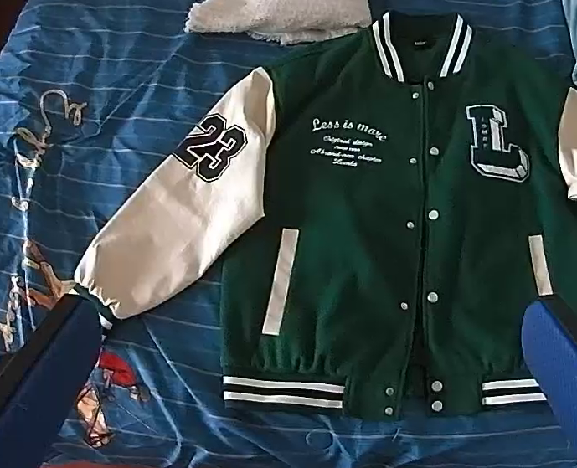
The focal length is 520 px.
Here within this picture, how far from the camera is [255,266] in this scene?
29.25 inches

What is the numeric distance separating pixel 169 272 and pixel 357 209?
0.29 meters

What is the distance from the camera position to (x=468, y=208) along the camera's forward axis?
0.76 meters

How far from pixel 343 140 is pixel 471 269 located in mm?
290

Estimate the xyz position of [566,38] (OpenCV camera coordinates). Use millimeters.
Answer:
(551, -367, 854)

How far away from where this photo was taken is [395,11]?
34.81 inches

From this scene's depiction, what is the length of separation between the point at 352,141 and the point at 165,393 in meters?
0.48

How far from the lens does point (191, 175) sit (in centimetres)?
80.8

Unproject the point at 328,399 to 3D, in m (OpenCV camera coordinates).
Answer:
(0.051, 0.222, 0.660)

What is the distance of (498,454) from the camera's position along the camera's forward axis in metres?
0.64

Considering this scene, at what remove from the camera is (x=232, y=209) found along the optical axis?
0.77 meters

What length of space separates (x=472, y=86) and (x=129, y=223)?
624 mm

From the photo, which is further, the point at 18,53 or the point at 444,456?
the point at 18,53

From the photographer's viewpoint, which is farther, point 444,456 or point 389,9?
point 389,9

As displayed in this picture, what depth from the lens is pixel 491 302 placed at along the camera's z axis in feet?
2.31

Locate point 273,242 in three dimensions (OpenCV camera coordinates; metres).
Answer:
(-0.022, 0.013, 0.761)

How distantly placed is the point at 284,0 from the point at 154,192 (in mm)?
412

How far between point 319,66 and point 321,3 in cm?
12.0

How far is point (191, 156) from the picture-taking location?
2.679 ft

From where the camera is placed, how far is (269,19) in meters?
0.87
